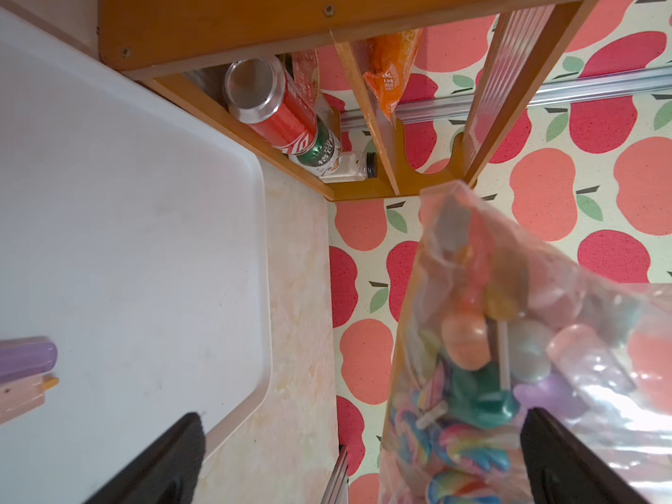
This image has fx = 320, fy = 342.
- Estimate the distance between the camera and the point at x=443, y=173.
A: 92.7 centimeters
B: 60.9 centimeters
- B
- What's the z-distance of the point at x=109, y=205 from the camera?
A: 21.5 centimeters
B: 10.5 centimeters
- A
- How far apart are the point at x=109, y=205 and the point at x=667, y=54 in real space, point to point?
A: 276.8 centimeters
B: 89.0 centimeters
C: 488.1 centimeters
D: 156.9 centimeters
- B
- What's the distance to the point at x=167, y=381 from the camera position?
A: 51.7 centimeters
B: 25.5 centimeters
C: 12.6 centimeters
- B
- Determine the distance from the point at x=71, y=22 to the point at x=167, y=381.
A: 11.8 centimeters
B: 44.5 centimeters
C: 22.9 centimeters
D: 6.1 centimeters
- C
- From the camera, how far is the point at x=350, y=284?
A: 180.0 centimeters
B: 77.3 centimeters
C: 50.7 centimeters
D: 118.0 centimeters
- B
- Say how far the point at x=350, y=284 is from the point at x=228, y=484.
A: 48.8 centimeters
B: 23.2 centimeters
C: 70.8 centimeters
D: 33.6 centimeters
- A
